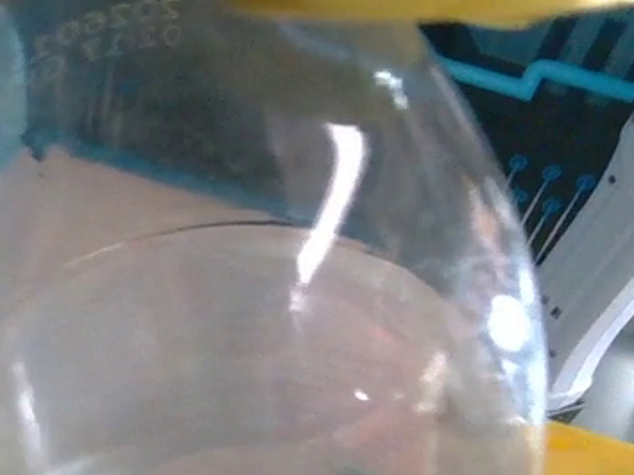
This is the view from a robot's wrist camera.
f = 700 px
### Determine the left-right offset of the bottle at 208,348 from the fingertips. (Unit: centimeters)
left by 0.2

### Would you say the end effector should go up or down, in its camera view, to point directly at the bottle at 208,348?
up

